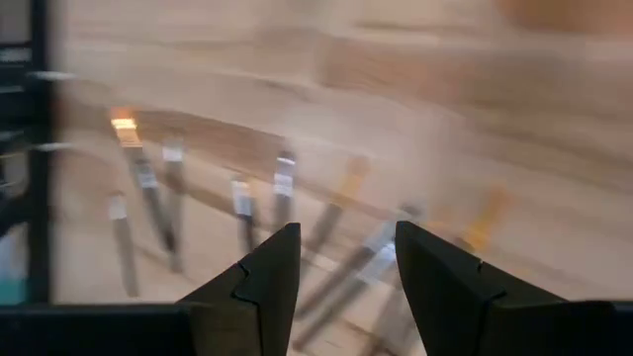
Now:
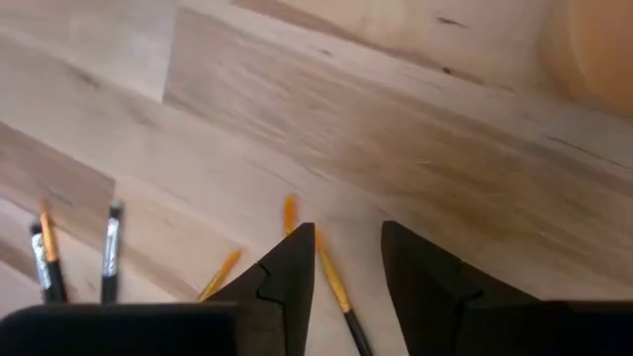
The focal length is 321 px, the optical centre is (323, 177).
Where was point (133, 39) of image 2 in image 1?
[303, 58]
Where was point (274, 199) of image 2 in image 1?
[384, 124]
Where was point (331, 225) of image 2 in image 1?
[417, 131]
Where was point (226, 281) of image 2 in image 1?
[357, 182]
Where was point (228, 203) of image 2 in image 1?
[357, 133]
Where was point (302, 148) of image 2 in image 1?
[397, 92]
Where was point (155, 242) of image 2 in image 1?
[313, 169]
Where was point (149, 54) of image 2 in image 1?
[312, 64]
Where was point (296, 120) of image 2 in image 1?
[393, 78]
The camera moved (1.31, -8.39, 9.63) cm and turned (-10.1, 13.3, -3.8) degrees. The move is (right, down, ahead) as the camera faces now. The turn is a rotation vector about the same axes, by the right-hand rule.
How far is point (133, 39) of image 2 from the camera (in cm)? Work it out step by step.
Match in image 1: (303, 58)
Lens distortion: small
With the camera's turn undone = (303, 58) rotated by (10.1, -13.3, 3.8) degrees = (231, -23)
Disparity in x = 231 − 133 = 98 px
Pixels from centre = 231 − 323 = -92 px
Depth = (focal length × move right − pixels from centre × move ahead) / disparity = (321 × 1.31 − (-92) × 9.63) / 98 = (420.51 − (-885.96)) / 98 = 1306.47 / 98 = 13.3 cm
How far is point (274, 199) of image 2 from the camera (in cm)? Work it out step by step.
Match in image 1: (384, 124)
Lens distortion: small
With the camera's turn undone = (384, 124) rotated by (10.1, -13.3, 3.8) degrees = (315, 67)
Disparity in y = 67 − 199 = -132 px
Pixels from centre = 67 − 177 = -110 px
Depth = (focal length × move down − pixels from centre × move ahead) / disparity = (321 × (-8.39) − (-110) × 9.63) / (-132) = (-2693.19 − (-1059.3)) / (-132) = -1633.89 / (-132) = 12.4 cm
